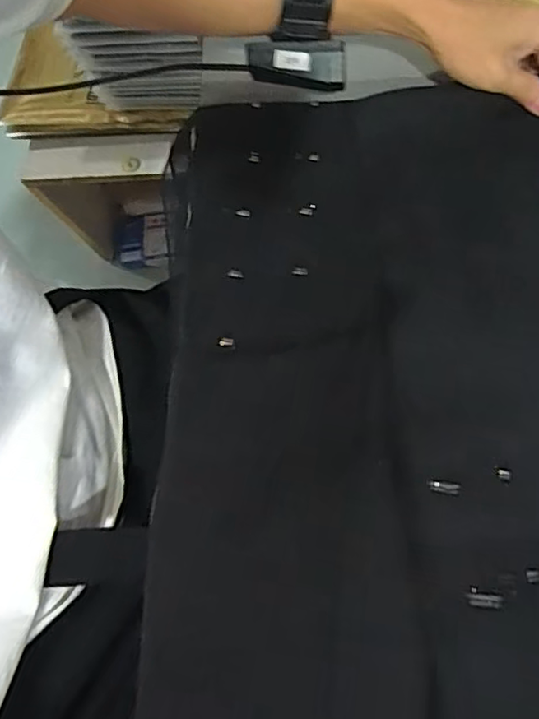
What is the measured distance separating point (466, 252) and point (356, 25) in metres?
0.183

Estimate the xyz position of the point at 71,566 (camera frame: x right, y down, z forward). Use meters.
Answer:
(-0.114, 0.113, 0.433)

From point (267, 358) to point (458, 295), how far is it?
0.132 meters

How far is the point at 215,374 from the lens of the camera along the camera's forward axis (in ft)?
1.329

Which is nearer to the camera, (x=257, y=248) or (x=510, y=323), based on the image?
(x=510, y=323)

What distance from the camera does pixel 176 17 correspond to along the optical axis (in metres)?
0.352

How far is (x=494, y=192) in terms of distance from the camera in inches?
14.68

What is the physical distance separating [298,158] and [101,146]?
0.574 m

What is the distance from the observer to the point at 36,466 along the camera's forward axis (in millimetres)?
421

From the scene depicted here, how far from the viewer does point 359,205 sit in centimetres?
40.3

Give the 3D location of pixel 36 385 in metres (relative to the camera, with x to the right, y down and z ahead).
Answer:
(-0.144, 0.006, 0.419)

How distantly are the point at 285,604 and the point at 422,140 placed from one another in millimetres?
303

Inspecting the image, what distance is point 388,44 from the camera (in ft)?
1.422

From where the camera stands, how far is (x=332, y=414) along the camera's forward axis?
1.225ft

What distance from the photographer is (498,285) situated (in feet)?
1.187

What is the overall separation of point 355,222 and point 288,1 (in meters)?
0.162

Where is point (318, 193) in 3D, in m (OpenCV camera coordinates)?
(0.039, -0.127, 0.415)

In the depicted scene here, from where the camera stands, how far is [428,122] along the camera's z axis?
38.8cm

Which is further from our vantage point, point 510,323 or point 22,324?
point 22,324

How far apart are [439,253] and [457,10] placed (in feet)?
0.566
